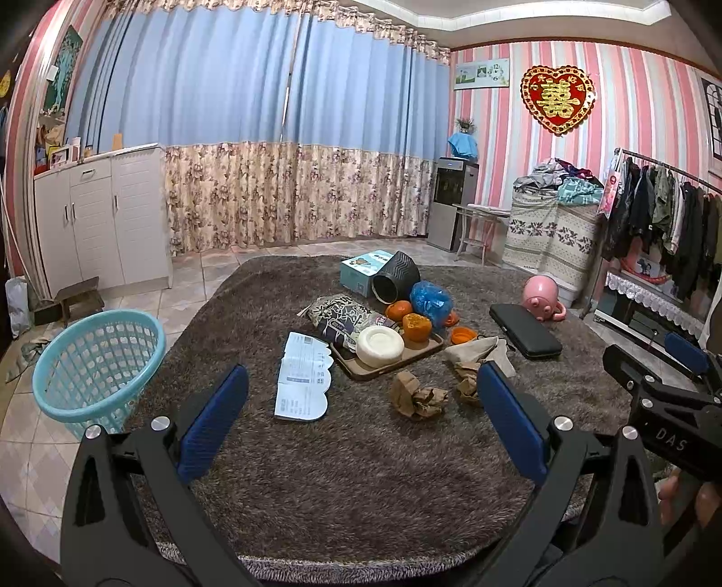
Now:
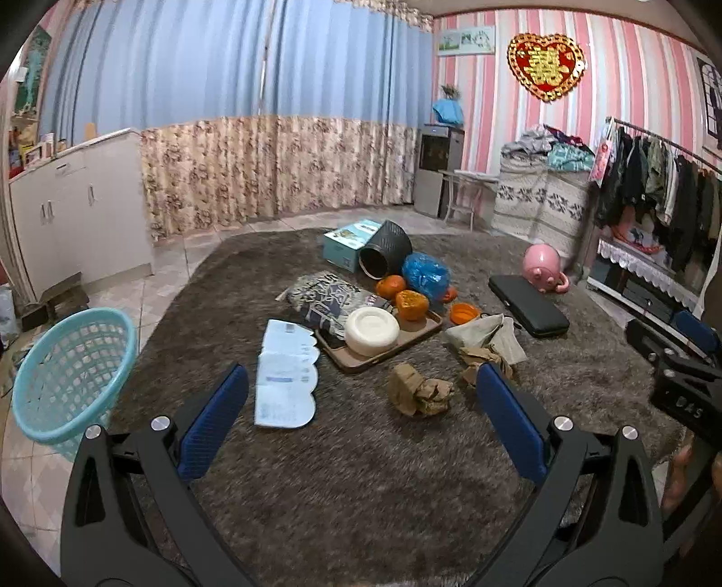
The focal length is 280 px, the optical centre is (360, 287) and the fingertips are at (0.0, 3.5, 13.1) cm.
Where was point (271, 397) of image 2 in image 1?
[290, 394]
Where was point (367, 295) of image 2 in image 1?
[377, 316]
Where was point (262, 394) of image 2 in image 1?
[282, 391]
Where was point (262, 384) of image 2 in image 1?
[283, 383]
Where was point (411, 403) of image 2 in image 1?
[409, 405]
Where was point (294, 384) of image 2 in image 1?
[311, 385]
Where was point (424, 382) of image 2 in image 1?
[421, 386]
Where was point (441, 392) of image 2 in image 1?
[437, 396]
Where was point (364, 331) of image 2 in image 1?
[372, 346]
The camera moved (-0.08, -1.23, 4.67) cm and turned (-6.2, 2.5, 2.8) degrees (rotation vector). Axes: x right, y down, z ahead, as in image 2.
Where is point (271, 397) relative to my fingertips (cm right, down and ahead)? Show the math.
In image 1: (290, 394)
Lens distortion: small
With the camera's turn undone = (290, 394) rotated by (6.2, -2.5, -2.8) degrees = (284, 365)
Disparity in y = 365 - 397 = -32 px
Pixels from centre = 365 - 287 = 78 px
Depth = (focal length * move down - pixels from centre * move ahead) / disparity = (280 * (-1.23) - 78 * 4.67) / (-32) = (-344.4 - 364.26) / (-32) = -708.66 / (-32) = 22.1 cm
Right of the camera: about -7.7 cm
Down from the camera: about 9.5 cm
Offset = (right, down, depth) - fingertips = (-7.7, 9.5, 22.1) - (0.0, 3.5, 13.1) = (-7.7, 6.0, 9.0) cm
Between the fingers? no
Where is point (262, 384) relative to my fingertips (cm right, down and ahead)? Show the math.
In image 1: (283, 383)
Lens distortion: small
With the camera's turn undone = (283, 383) rotated by (6.2, -2.5, -2.8) degrees = (276, 355)
Disparity in y = 355 - 384 = -29 px
Pixels from centre = 355 - 287 = 68 px
Depth = (focal length * move down - pixels from centre * move ahead) / disparity = (280 * (-1.23) - 68 * 4.67) / (-29) = (-344.4 - 317.56) / (-29) = -661.96 / (-29) = 22.8 cm
Right of the camera: about -8.7 cm
Down from the camera: about 8.6 cm
Offset = (right, down, depth) - fingertips = (-8.7, 8.6, 22.8) - (0.0, 3.5, 13.1) = (-8.7, 5.1, 9.7) cm
Between the fingers? no
